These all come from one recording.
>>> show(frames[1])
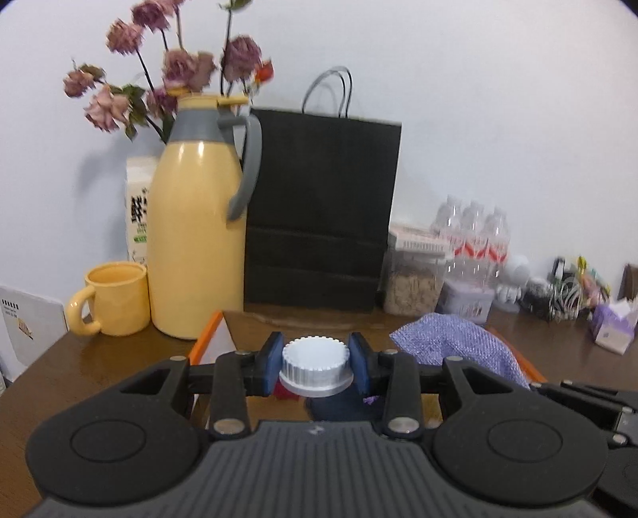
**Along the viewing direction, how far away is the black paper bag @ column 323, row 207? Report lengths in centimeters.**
47.5

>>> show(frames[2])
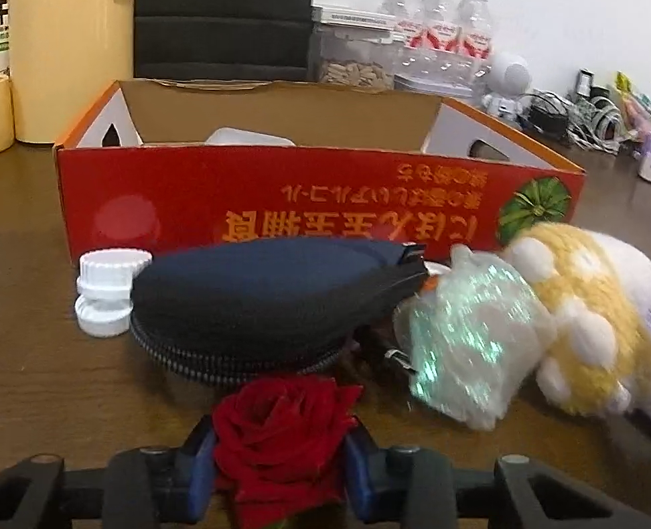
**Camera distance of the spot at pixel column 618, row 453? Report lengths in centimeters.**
18.6

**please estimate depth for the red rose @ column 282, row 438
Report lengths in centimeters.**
12.7

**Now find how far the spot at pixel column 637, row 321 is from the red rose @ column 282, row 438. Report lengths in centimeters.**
16.1

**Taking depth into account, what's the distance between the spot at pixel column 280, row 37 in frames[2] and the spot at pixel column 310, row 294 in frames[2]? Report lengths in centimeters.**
55.1

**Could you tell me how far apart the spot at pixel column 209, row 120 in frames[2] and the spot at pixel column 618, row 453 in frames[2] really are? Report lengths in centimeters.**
42.0

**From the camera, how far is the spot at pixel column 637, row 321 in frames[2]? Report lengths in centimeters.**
18.7

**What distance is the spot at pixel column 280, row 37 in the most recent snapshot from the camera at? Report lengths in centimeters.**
60.1

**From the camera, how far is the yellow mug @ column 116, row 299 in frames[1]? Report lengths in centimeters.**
31.9

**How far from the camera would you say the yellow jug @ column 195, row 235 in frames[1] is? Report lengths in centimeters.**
33.0

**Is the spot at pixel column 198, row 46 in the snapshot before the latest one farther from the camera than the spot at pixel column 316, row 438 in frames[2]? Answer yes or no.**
Yes.

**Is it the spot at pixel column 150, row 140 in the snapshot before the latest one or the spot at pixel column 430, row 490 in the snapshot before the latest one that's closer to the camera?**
spot at pixel column 430, row 490 in the snapshot before the latest one

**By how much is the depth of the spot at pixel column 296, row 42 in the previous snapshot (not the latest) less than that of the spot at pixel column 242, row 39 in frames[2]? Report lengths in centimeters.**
11.3

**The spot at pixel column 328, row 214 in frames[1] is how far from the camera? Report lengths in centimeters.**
47.8

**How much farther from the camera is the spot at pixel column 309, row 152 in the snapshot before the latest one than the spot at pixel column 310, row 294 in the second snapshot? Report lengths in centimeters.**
31.0

